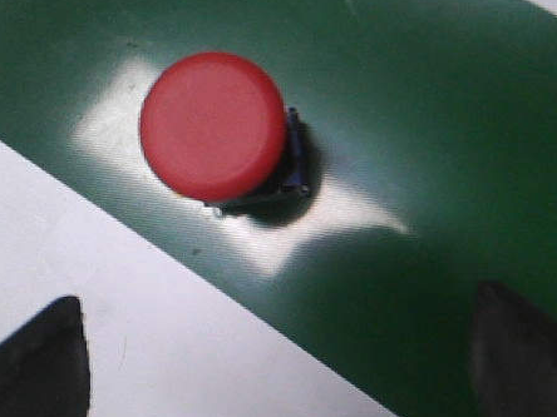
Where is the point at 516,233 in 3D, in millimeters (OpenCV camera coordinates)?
(80, 8, 208)

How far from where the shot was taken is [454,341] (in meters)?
0.210

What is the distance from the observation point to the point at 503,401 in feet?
0.343

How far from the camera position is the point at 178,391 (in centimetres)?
28.8

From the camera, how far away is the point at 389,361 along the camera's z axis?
0.212 m

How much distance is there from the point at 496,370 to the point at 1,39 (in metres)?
0.216

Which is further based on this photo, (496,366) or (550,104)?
(550,104)

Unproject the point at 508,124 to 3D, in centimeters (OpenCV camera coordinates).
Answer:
(7.9, -2.9, 21.0)

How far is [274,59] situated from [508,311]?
14.7 centimetres

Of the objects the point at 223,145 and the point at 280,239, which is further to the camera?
the point at 280,239

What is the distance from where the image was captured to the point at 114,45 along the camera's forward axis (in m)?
0.231

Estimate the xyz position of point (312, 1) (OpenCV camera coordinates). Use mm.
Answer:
(13, -76, 222)

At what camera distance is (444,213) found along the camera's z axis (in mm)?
212

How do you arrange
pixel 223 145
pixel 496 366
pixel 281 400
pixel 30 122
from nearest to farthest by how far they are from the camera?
1. pixel 496 366
2. pixel 223 145
3. pixel 30 122
4. pixel 281 400

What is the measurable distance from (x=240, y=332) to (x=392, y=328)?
9.4cm

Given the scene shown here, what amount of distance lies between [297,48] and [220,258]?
8.2 cm

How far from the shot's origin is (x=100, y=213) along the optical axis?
0.971ft

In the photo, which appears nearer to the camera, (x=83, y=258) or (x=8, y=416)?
(x=8, y=416)

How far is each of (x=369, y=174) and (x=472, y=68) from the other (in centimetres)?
5.2

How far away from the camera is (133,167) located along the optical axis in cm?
22.8

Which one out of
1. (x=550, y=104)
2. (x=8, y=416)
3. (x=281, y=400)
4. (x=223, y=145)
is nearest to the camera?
(x=8, y=416)

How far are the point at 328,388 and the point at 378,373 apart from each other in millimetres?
72

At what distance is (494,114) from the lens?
211 mm
